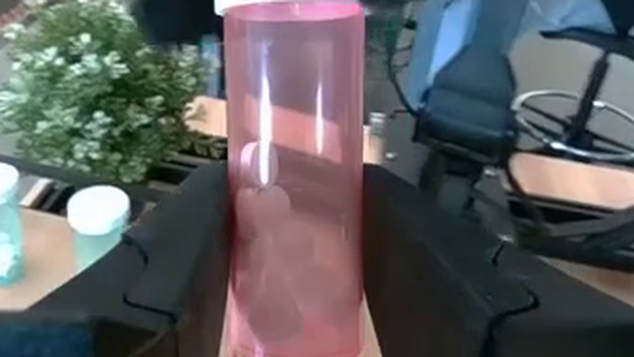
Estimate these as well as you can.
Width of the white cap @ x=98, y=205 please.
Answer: In reality, the white cap @ x=98, y=205 is 29 mm wide.
